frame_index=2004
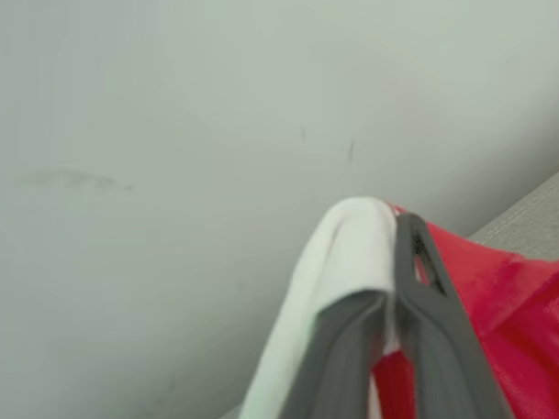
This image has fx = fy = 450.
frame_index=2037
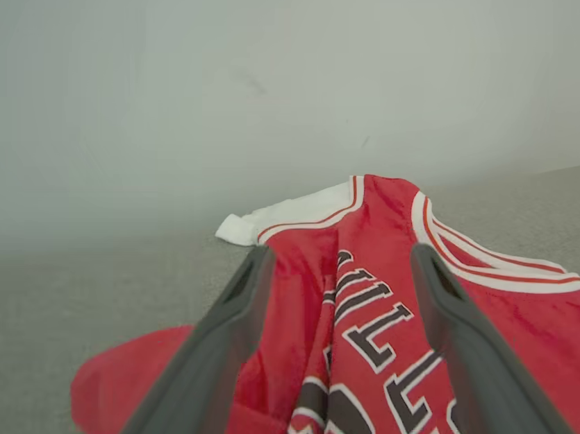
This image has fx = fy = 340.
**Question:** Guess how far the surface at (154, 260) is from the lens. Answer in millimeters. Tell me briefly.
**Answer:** The depth is 290 millimeters.

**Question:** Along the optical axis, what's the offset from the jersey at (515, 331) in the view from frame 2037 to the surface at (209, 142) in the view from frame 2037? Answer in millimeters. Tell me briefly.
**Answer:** The surface at (209, 142) in the view from frame 2037 sits 245 millimeters further back.

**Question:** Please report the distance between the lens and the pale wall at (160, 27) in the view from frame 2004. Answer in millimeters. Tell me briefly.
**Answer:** The camera is 243 millimeters from the pale wall at (160, 27) in the view from frame 2004.

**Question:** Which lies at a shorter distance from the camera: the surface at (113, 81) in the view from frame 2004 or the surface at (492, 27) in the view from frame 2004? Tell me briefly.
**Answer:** Going with the surface at (113, 81) in the view from frame 2004.

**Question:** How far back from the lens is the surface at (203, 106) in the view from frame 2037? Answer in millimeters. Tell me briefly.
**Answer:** Maybe 424 millimeters.

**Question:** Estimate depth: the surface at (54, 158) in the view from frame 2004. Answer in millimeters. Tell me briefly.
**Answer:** Roughly 262 millimeters.

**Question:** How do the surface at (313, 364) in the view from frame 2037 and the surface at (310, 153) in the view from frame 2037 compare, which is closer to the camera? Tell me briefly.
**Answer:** I'd say the surface at (313, 364) in the view from frame 2037.

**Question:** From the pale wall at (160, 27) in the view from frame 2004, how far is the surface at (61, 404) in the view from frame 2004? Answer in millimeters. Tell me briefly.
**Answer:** About 278 millimeters.

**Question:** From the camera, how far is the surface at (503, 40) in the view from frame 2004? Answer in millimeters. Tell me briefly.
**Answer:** Maybe 339 millimeters.

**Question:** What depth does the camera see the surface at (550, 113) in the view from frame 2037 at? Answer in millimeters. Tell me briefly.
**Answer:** Maybe 555 millimeters.

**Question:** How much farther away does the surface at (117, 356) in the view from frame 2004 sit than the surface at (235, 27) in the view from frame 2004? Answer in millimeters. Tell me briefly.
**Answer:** By about 101 millimeters.

